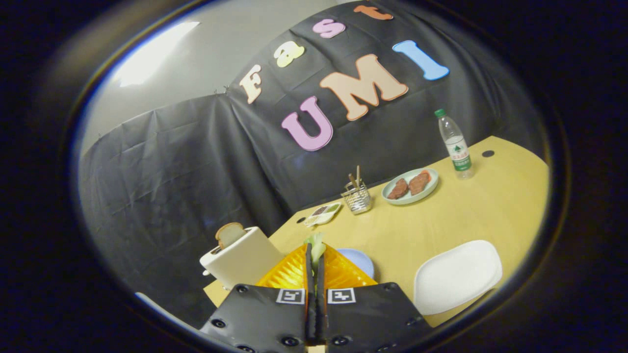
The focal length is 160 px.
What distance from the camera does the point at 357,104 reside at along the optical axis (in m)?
0.71

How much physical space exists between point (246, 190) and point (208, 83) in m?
1.34

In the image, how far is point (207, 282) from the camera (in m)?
0.58

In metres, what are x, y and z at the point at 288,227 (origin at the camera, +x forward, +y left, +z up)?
(0.832, 0.161, -0.276)

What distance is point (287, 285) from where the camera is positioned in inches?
3.04

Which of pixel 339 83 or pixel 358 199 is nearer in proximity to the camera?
pixel 358 199

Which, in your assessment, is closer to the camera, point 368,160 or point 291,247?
point 291,247

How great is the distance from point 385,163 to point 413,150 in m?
0.17

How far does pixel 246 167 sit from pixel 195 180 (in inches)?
15.38

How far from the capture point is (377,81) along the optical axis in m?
0.61

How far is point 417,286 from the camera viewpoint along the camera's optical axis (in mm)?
155

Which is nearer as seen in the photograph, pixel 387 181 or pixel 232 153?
pixel 387 181

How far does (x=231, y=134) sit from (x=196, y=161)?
1.263 ft

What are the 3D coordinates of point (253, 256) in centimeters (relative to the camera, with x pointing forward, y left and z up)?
(36.9, 17.3, -22.8)

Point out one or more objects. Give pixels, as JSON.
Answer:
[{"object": "wall", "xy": [196, 65]}]

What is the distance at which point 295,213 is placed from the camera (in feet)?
3.41

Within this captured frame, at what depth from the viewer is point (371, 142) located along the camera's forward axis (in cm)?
77.1

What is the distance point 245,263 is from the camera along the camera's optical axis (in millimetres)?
339
